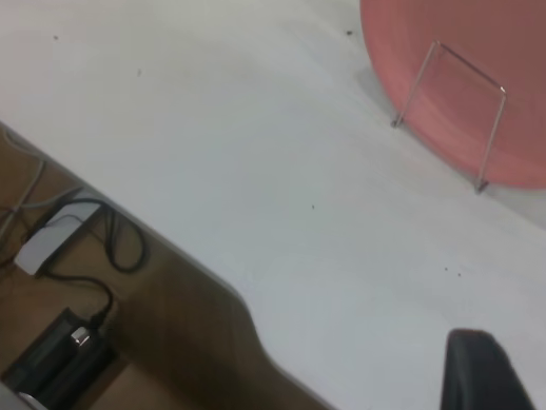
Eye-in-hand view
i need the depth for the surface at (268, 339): 43 cm
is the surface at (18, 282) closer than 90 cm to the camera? no
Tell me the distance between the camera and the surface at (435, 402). 41 cm
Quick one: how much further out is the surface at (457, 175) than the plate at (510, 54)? 9 cm
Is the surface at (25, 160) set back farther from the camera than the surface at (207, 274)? yes
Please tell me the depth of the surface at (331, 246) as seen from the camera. 46 cm
